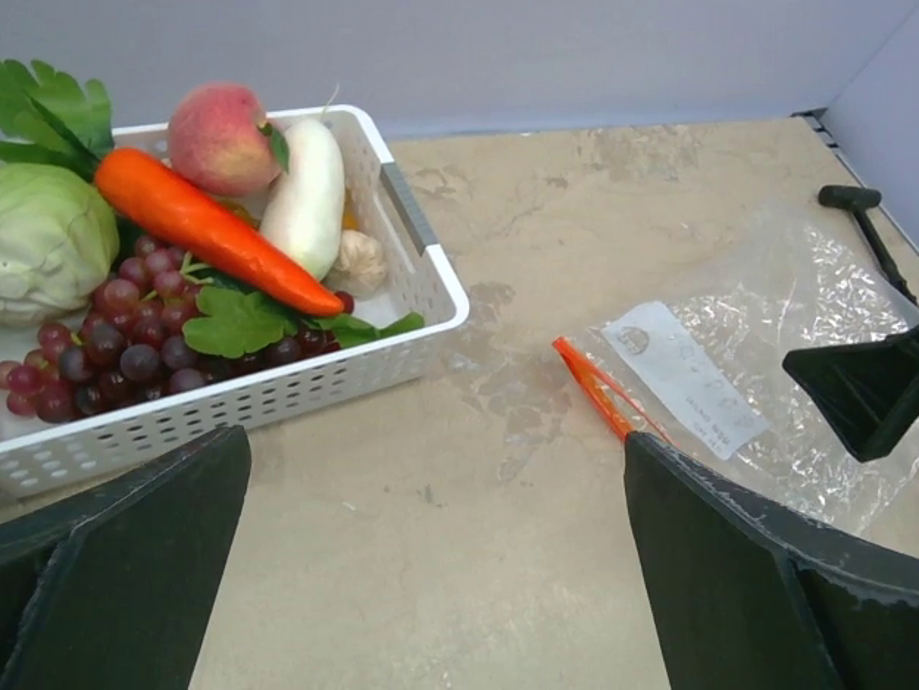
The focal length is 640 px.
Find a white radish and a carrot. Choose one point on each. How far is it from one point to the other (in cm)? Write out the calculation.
White radish: pixel (303, 212), depth ≈ 42.7 cm
Carrot: pixel (152, 196), depth ≈ 38.9 cm
Gap across the image ≈ 8.4 cm
Depth gap = 42.7 - 38.9 = 3.8 cm
Straight-line distance = √(gap across the image² + depth gap²) = √(8.4² + 3.8²) = 9.2 cm
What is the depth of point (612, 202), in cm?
62.8
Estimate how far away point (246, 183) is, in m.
0.405
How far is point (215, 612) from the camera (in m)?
0.359
